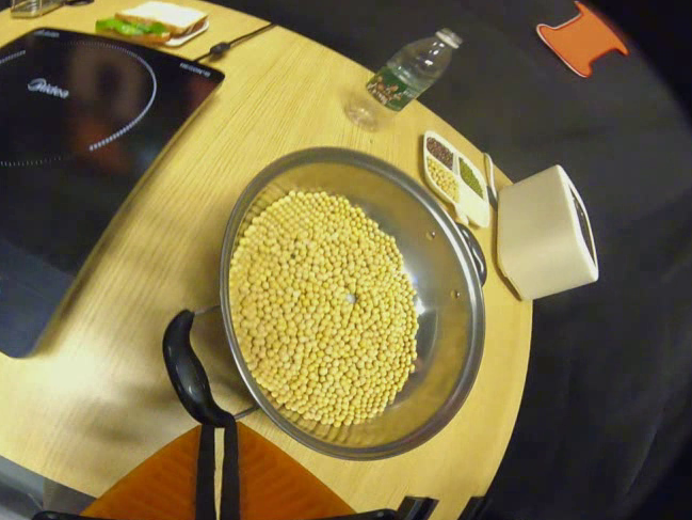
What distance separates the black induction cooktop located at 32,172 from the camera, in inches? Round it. Approximately 6 inches.
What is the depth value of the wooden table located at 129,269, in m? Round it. Approximately 0.20 metres.
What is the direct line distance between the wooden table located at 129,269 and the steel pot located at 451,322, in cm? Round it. Approximately 30 centimetres.
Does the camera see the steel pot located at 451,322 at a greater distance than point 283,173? Yes.
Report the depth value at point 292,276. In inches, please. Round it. Approximately 11 inches.
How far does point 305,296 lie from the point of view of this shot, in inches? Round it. Approximately 11 inches.
